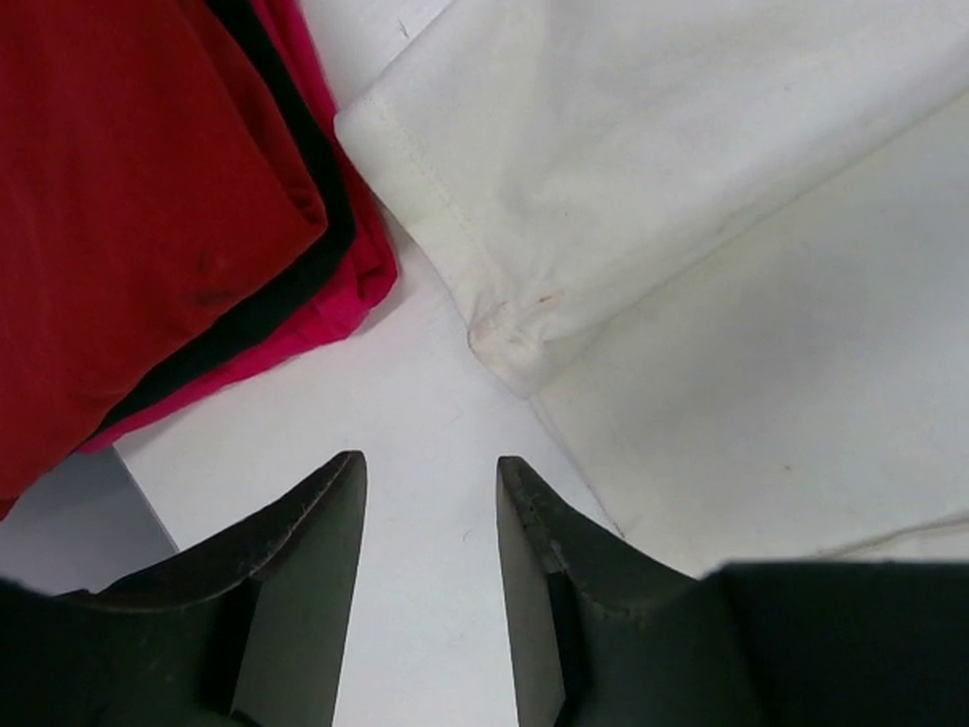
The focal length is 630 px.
- Tell me the sideways offset of the cloth at (124, 208) relative to the end effector. Tell me briefly.
- Estimate: 0.091 meters to the left.
- Advance the TCP 0.04 meters along its approach direction: would it remain short of the cloth at (124, 208)?
- yes
